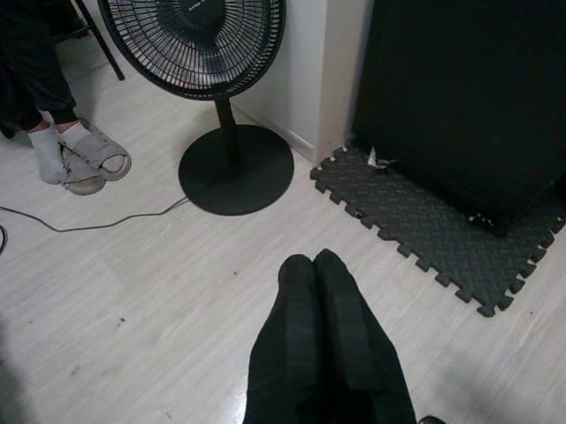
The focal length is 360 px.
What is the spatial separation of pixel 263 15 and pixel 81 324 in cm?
74.6

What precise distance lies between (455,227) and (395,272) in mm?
196

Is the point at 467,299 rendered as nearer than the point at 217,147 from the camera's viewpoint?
Yes

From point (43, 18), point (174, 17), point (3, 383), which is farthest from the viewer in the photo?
point (43, 18)

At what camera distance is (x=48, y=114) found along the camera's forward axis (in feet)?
3.329

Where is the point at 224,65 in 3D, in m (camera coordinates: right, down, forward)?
(-0.121, -0.288, 0.685)

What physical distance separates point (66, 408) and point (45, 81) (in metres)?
0.776

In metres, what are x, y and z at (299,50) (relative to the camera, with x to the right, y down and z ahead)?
(0.027, -0.355, 0.766)

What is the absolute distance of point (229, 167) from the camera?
0.990 m

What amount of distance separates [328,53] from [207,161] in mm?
451

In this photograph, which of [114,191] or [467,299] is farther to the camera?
[114,191]

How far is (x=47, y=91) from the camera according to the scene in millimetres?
923

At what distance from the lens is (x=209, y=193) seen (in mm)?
951

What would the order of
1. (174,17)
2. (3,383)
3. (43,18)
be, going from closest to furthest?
(174,17), (3,383), (43,18)

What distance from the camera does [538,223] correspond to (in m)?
0.887

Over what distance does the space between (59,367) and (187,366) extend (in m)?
0.264

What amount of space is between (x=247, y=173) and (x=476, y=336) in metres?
0.669

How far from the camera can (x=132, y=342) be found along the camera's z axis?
76.3 centimetres

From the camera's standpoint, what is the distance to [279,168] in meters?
0.992

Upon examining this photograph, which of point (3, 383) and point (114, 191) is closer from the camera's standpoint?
point (3, 383)

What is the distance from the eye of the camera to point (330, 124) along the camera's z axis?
0.910m

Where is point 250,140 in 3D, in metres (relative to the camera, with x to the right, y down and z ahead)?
(-0.104, -0.216, 1.036)

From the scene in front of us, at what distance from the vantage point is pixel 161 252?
2.877 feet
